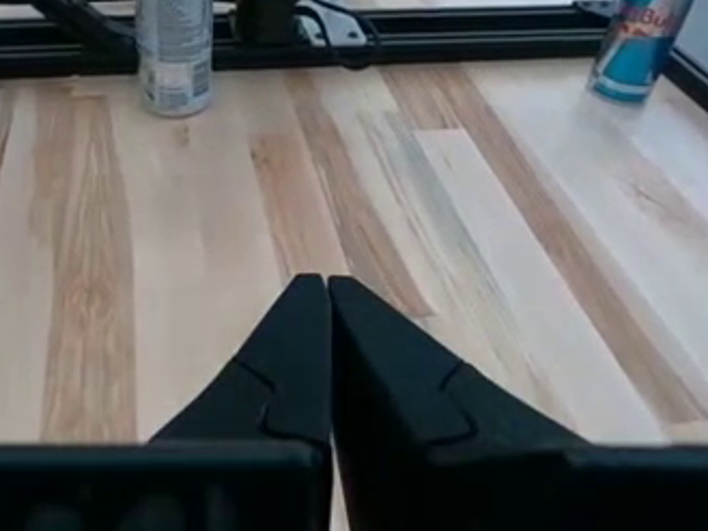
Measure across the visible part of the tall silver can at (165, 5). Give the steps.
Physical size ≈ 5.4 cm
Edge pixels: (135, 7), (211, 4)
Size in the image = √((211 − 135)² + (7 − 4)²) = 76 px
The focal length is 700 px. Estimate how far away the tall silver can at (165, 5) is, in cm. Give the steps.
Distance = focal length × physical size ÷ size in the image = 700 × 5.4 ÷ 76 = 49.7 cm
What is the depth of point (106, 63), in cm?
59.4
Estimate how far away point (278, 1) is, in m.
0.594
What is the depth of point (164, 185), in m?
0.484
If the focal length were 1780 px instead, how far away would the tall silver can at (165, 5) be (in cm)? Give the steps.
Distance = focal length × physical size ÷ size in the image = 1780 × 5.4 ÷ 76 = 126.5 cm
